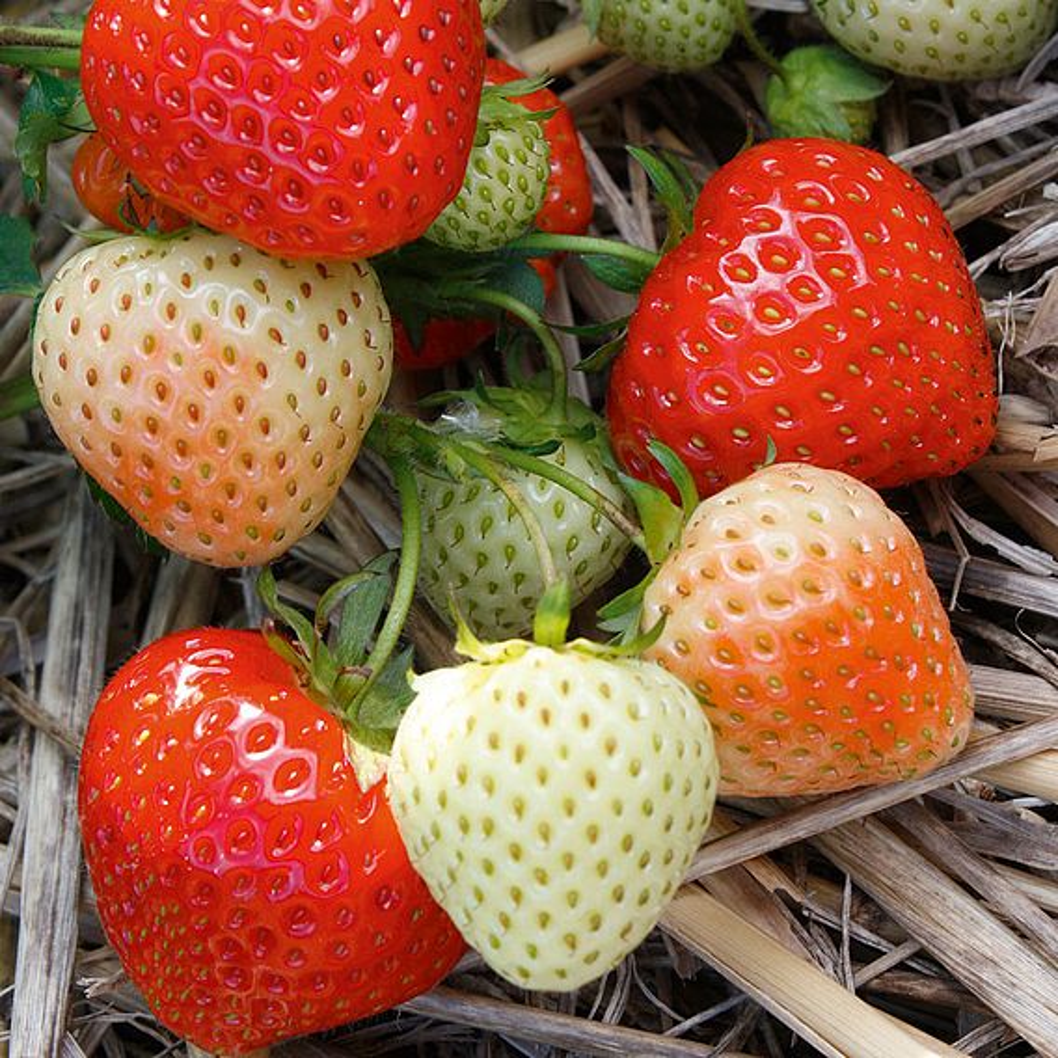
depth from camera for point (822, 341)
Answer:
The depth is 23.3 cm.
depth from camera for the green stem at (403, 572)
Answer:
The depth is 23.0 cm.
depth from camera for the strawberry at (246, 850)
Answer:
The depth is 22.1 cm.
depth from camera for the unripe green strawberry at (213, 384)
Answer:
The depth is 22.0 cm.
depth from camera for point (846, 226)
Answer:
The depth is 23.6 cm.
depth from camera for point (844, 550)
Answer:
The depth is 21.9 cm.
